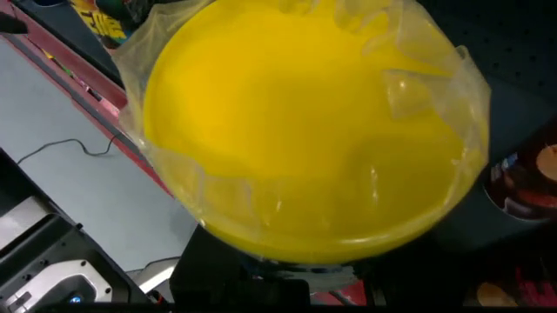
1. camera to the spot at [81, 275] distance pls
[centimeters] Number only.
40.8
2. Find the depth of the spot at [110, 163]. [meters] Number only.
1.385
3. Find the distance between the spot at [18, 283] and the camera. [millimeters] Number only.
406
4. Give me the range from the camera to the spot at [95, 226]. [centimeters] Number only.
127.8
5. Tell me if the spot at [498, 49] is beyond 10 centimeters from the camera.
Yes.
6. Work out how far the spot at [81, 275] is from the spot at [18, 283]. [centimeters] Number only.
8.5
